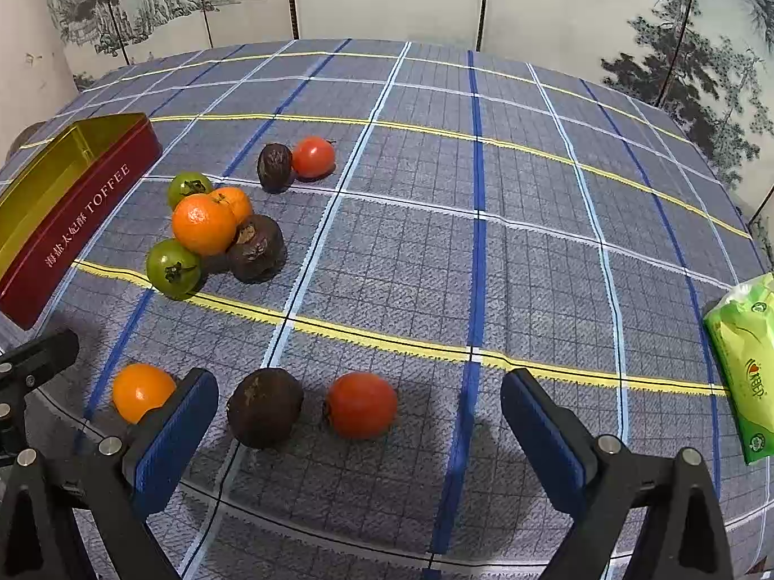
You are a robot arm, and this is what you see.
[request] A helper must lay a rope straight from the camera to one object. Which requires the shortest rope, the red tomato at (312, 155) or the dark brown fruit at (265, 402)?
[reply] the dark brown fruit
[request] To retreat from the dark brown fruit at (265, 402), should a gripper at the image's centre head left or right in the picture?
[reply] right
